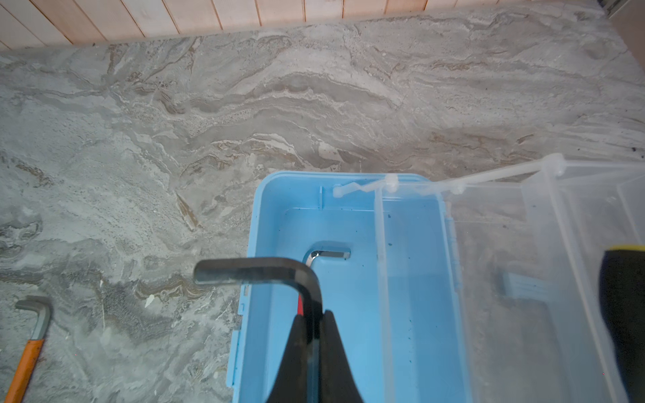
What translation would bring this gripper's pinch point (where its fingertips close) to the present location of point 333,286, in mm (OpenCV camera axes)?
(29, 35, 137)

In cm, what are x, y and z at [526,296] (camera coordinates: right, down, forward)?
(21.4, 9.0, 21.8)

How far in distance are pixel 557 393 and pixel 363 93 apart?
1.125 feet

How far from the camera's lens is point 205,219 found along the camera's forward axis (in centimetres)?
26.6

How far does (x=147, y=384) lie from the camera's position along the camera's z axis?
0.709 feet

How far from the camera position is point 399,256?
0.24 m

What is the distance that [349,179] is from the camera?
0.633ft

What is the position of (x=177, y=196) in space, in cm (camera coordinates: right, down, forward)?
(-15.9, -0.1, 27.8)

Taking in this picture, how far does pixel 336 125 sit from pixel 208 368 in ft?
0.94

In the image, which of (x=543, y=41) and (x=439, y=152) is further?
(x=543, y=41)

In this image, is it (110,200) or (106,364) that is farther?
(110,200)

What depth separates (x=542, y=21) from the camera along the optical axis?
330 millimetres

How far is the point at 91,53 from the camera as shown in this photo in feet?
1.22

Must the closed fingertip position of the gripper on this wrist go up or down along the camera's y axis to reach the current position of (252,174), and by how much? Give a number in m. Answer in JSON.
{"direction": "up", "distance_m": 0.077}

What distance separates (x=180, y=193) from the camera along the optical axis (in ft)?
0.91

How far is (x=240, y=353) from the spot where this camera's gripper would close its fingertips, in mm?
91

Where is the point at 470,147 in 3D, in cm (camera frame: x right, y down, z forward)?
(19.9, -5.6, 27.3)

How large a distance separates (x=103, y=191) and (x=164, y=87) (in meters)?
0.16

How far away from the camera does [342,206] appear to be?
0.825 ft

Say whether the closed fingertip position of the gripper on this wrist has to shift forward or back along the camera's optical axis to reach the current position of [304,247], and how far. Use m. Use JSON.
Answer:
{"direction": "forward", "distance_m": 0.149}

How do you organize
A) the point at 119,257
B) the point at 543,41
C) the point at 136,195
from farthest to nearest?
the point at 543,41
the point at 136,195
the point at 119,257

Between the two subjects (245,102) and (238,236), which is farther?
(245,102)

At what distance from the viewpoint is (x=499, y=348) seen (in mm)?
207

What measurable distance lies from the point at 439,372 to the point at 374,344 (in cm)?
6.0

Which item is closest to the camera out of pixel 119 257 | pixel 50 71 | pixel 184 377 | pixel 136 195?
pixel 184 377

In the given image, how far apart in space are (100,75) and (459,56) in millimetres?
544

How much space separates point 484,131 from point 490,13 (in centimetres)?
20.6
